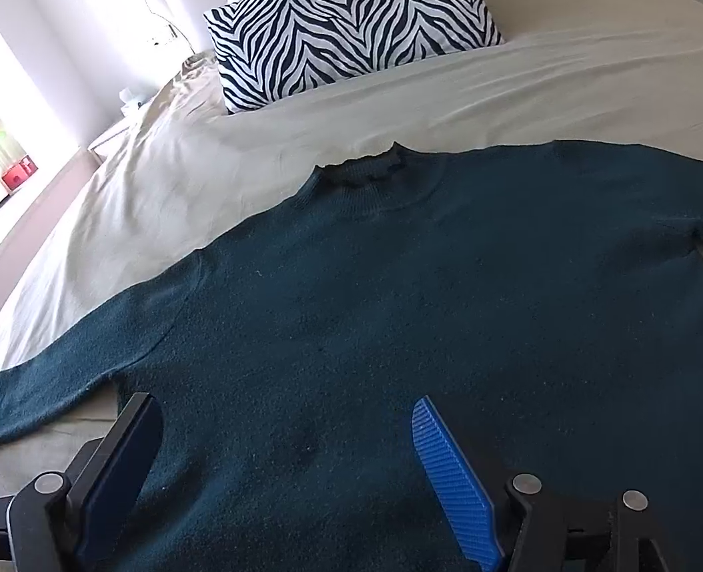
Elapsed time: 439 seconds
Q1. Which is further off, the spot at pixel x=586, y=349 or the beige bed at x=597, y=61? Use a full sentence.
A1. Comparing the spot at pixel x=586, y=349 with the beige bed at x=597, y=61, the object at greater depth is the beige bed at x=597, y=61.

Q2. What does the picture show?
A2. A dark teal sweater lies spread out on a beige bed, with a zebra-striped pillow behind it and gripper jaws in front.

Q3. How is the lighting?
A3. Bright daylight comes in from the left, washing out that corner a little.

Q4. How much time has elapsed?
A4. 439 seconds have elapsed.

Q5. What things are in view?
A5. Sweater, bed, patterned pillow, gripper jaws, red object

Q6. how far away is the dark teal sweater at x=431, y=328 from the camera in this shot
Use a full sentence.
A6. From the look of it, the dark teal sweater at x=431, y=328 is 26.1cm from the camera.

